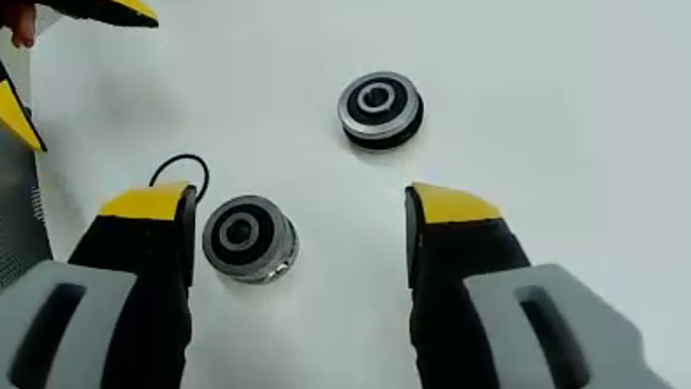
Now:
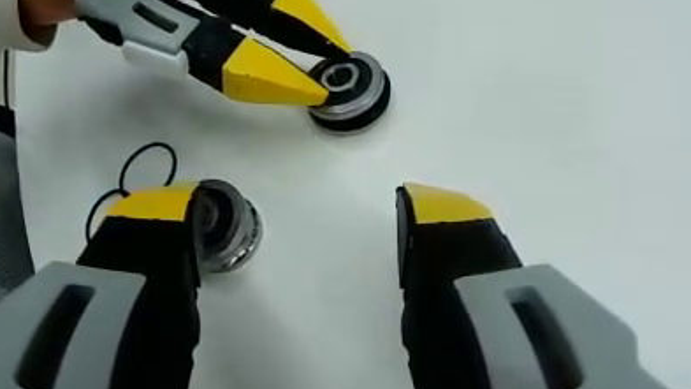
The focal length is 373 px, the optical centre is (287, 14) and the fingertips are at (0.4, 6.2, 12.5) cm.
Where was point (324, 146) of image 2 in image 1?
[357, 163]
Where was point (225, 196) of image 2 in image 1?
[266, 212]
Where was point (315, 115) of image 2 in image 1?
[350, 133]
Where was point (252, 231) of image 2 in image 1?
[290, 247]
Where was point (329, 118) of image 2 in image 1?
[364, 137]
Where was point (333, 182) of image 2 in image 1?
[365, 198]
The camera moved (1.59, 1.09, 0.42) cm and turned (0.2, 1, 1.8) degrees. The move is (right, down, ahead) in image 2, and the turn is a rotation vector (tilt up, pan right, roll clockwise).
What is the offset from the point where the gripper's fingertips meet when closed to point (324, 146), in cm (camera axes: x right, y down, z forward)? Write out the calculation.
In image 1: (357, 163)
Lens distortion: too large to triangulate
Estimated depth ≈ 17.2 cm
Right of the camera ≈ 1.8 cm
Down from the camera ≈ 6.3 cm
Offset = (right, down, depth) - fingertips = (1.8, 6.3, 17.2) - (0.4, 6.2, 12.5) = (1.4, 0.1, 4.7) cm
Would closing now pinch that exact spot? no
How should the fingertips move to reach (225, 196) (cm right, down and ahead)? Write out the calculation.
In image 1: (266, 212)
Lens distortion: too large to triangulate
Estimated depth ≈ 14.4 cm
Right of the camera ≈ -2.6 cm
Down from the camera ≈ 7.7 cm
Offset = (right, down, depth) - fingertips = (-2.6, 7.7, 14.4) - (0.4, 6.2, 12.5) = (-3.0, 1.5, 1.9) cm
Would closing now pinch that exact spot? no
